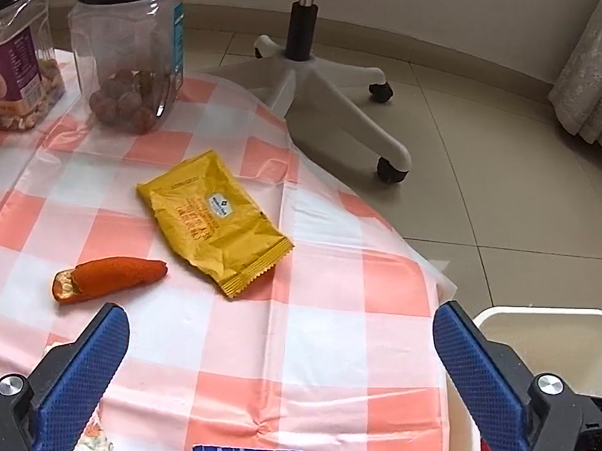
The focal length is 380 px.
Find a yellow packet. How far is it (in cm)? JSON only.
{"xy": [210, 221], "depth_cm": 28.3}
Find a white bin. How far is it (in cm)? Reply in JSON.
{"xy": [581, 345], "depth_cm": 28.1}
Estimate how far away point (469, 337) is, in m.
0.087
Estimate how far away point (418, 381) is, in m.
0.226
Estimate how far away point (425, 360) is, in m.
0.238
